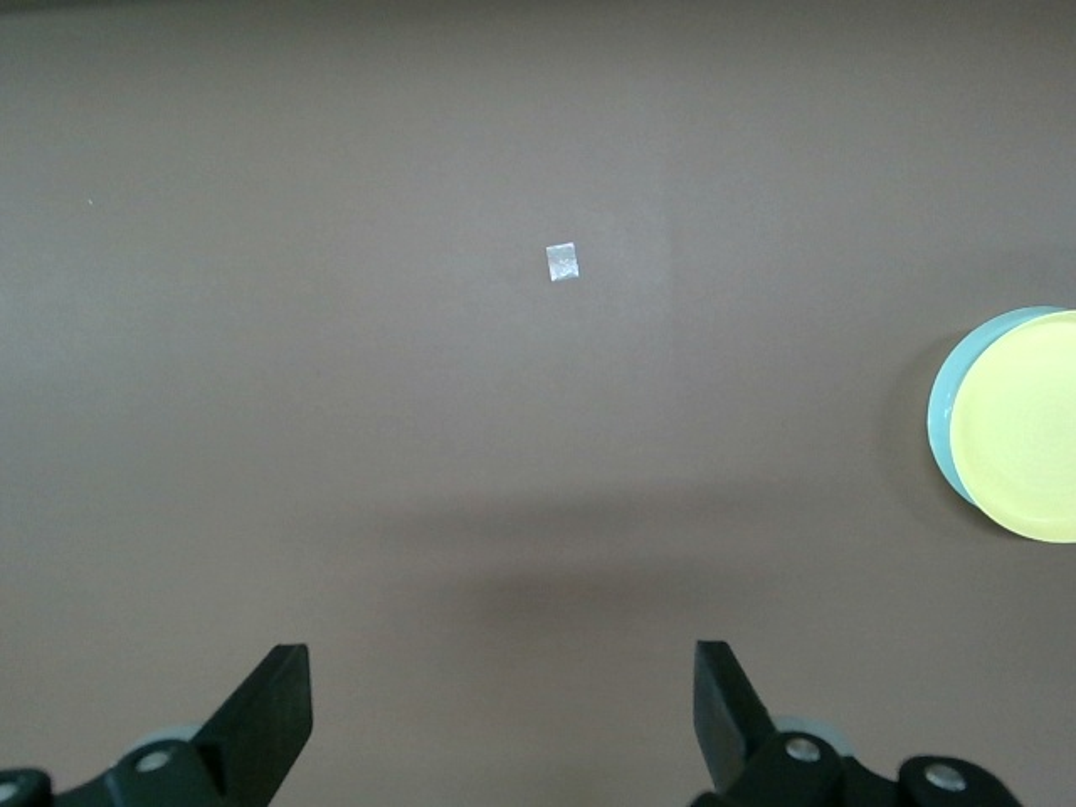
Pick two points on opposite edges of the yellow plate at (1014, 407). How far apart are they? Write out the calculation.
Real span: about 16.4 cm
Edge pixels: (1012, 330), (1012, 530)
Apparent span = 530 - 330 = 200 px
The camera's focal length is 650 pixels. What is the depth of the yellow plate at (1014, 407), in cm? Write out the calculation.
Depth = focal length * real span / apparent span = 650 * 16.4 / 200 = 53.3 cm
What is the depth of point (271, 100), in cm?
55.7
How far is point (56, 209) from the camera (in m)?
0.57
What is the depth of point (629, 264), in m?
0.55
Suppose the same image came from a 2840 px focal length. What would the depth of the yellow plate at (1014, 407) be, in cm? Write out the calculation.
Depth = focal length * real span / apparent span = 2840 * 16.4 / 200 = 232.9 cm
